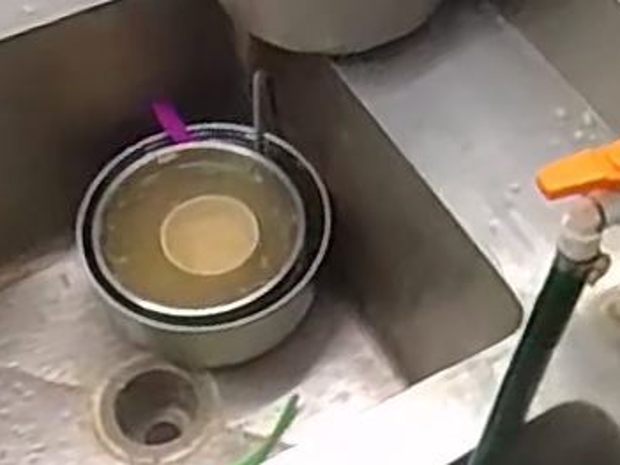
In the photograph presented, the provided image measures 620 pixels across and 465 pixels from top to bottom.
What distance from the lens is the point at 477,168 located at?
86.7 cm

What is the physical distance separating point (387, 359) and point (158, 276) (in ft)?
0.80

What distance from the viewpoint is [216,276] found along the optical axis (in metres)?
1.03

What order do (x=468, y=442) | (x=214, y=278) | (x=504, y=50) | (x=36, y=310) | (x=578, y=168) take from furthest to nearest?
(x=36, y=310) > (x=214, y=278) > (x=504, y=50) > (x=468, y=442) > (x=578, y=168)

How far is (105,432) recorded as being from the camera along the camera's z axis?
1076 millimetres

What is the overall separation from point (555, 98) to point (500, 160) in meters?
0.07

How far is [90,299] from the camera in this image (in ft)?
3.83

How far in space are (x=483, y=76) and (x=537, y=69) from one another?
45 mm

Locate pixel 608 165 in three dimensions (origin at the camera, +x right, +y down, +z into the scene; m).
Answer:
(0.145, -0.033, 0.529)

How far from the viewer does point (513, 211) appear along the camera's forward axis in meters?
0.84

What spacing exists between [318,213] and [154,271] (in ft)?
0.55

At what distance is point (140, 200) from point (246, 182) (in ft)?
0.35

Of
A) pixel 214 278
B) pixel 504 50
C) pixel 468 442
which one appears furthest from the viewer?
pixel 214 278

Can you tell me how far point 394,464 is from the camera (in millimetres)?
712

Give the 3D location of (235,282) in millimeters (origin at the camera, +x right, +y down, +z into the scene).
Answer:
(-70, 46, 1028)

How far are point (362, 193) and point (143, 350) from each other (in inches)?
10.88

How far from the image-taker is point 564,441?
0.76m

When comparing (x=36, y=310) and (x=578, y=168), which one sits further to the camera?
(x=36, y=310)

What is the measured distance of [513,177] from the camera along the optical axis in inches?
33.58

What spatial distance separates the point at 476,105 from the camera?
0.89 meters

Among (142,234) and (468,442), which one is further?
(142,234)

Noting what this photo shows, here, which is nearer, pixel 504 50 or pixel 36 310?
pixel 504 50

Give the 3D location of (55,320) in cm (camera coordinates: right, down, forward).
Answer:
(-26.8, 9.3, 115.7)
